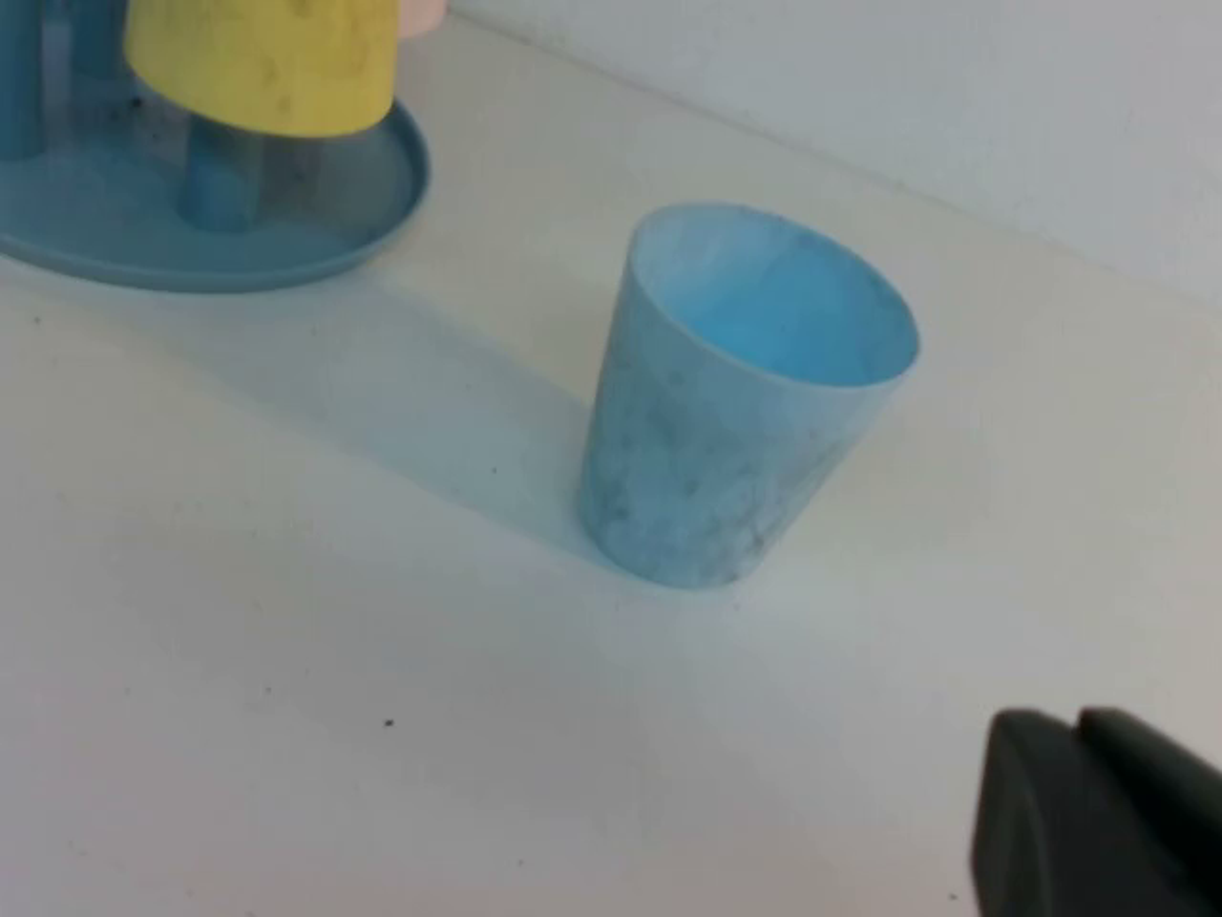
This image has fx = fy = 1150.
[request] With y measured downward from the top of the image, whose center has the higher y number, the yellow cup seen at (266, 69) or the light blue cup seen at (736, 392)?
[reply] the light blue cup
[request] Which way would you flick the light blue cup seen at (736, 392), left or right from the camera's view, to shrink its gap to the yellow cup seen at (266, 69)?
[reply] left
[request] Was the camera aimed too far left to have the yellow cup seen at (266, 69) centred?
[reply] no
